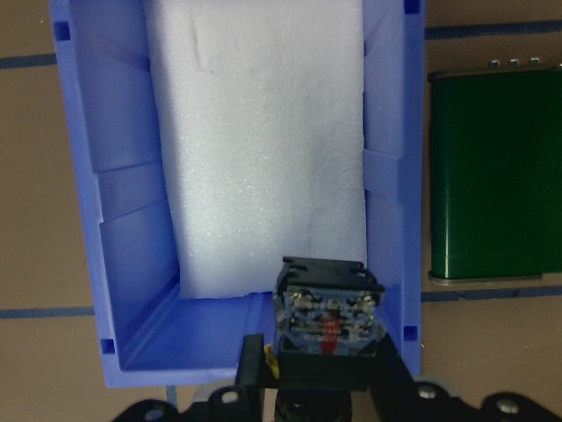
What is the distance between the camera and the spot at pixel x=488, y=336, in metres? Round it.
Around 0.39 m
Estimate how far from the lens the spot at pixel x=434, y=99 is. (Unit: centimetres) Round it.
Around 30 cm
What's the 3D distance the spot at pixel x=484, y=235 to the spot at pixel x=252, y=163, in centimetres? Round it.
Around 19 cm
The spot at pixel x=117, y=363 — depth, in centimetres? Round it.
Around 26 cm
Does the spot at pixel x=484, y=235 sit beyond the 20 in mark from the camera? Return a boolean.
False
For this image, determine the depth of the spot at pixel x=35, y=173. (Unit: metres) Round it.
Around 0.38 m
